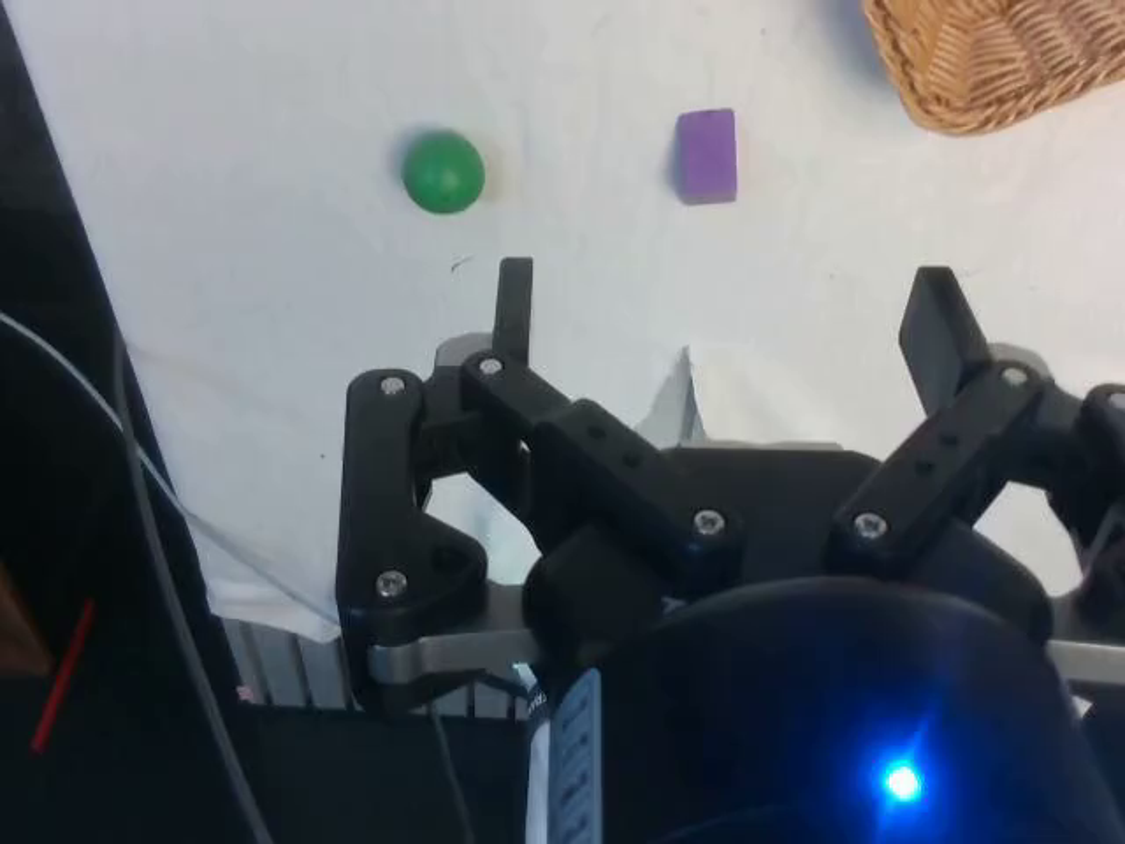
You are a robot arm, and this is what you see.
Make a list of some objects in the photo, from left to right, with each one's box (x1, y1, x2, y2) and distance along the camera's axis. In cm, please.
red stick: [30, 598, 95, 754]; 112.4 cm
green ball: [403, 130, 485, 215]; 55.6 cm
purple block: [677, 109, 738, 204]; 55.8 cm
wicker basket: [863, 0, 1125, 134]; 48.8 cm

